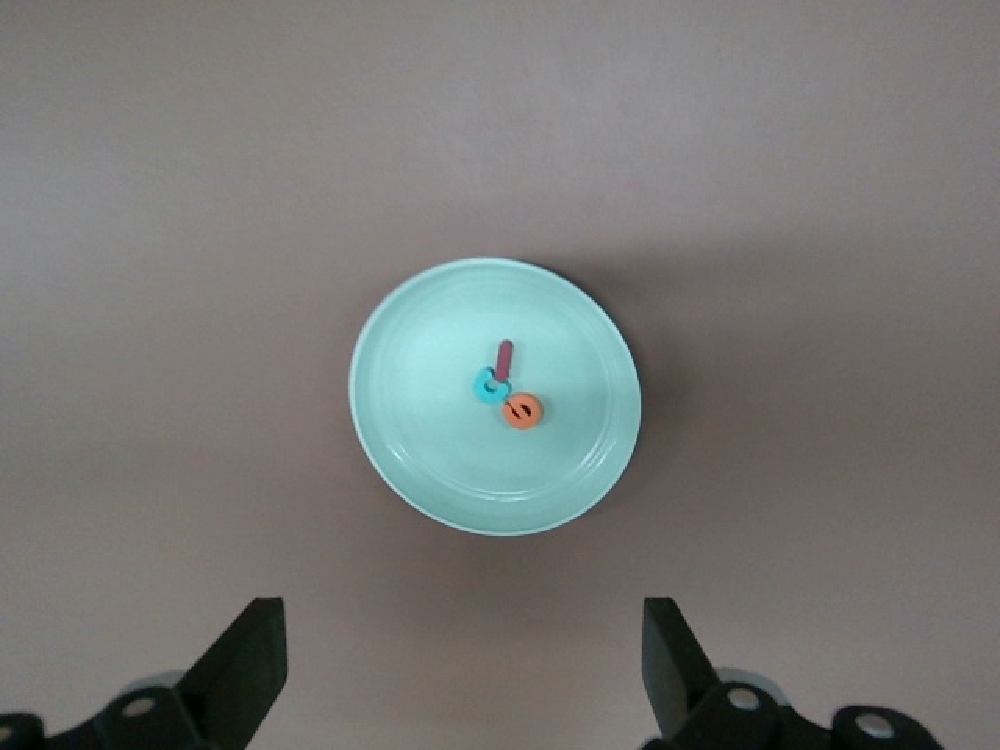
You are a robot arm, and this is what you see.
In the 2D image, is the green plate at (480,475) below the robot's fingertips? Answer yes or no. No.
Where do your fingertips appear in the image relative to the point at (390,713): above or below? In the image, the fingertips are above the point at (390,713).
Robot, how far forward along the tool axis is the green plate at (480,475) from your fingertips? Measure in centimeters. 27cm ahead.
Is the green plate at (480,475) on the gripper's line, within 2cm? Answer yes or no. no
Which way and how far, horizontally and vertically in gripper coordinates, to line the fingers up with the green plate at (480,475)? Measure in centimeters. It's 1cm left and 3cm down.
